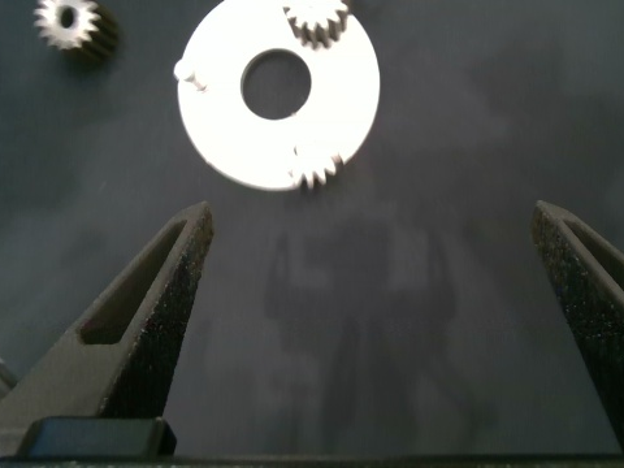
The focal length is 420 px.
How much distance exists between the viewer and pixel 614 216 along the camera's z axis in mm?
266

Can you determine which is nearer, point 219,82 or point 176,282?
point 176,282

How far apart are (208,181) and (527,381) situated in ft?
0.846

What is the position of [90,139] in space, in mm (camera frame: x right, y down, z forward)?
(-160, -68, 313)

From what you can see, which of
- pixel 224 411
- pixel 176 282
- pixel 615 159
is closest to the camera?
pixel 176 282

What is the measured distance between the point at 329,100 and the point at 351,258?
10.7 centimetres

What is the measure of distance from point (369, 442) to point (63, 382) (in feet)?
0.863

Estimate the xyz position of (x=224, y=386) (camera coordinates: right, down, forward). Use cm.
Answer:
(-6.2, 10.9, 30.4)

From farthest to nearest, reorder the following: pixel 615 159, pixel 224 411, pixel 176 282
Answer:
pixel 224 411
pixel 615 159
pixel 176 282

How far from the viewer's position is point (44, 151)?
318 mm

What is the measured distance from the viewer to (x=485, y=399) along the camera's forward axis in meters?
0.280

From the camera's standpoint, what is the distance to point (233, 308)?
11.88 inches

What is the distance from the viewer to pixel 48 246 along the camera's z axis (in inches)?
12.59

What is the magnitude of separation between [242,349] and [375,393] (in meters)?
0.098

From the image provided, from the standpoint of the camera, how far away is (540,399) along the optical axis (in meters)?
0.275

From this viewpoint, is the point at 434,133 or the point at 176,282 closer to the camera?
the point at 176,282

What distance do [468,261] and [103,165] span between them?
0.876ft

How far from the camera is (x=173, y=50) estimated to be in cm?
30.2

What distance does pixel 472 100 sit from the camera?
0.276 m

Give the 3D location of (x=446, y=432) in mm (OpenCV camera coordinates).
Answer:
(93, 136, 284)

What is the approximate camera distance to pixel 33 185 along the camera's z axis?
320 millimetres

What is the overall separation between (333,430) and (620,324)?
249 mm
